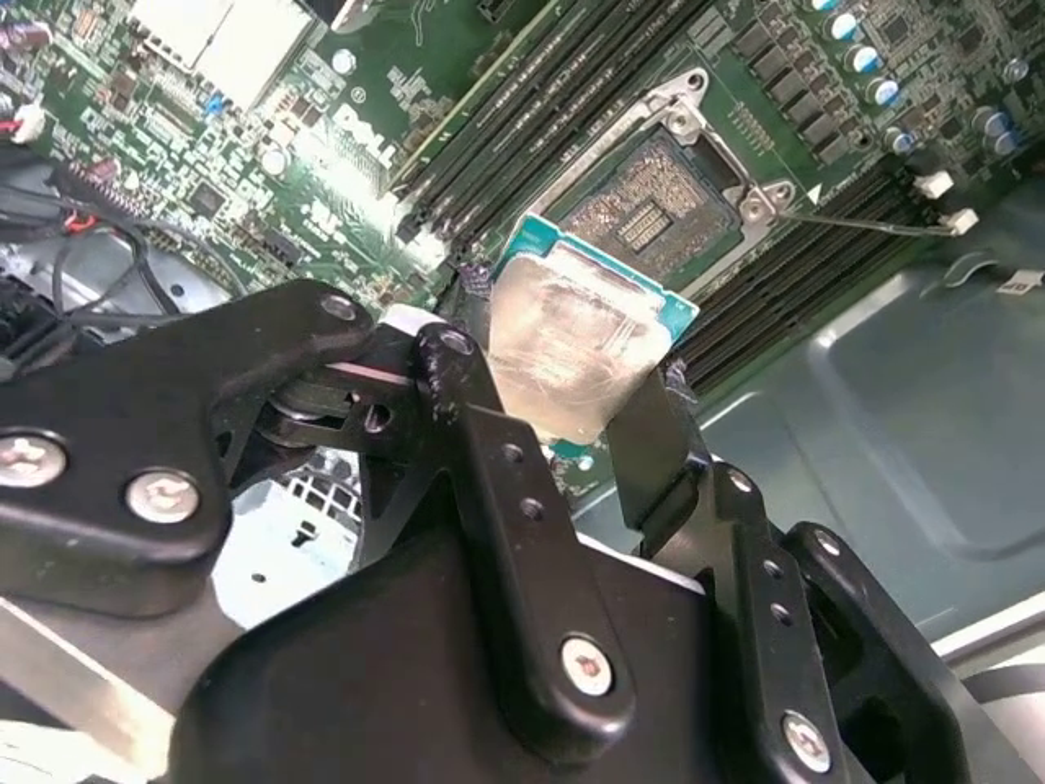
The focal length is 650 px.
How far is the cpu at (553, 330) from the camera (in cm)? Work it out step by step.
Physical size ≈ 4.0 cm
Edge pixels: (490, 292), (637, 381)
Apparent size = √((637 − 490)² + (381 − 292)²) = 172 px
Distance from the camera = focal length × physical size ÷ apparent size = 650 × 4.0 ÷ 172 = 15.1 cm
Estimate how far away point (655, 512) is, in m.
0.128
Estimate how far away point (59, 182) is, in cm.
24.7
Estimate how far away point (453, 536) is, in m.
0.079
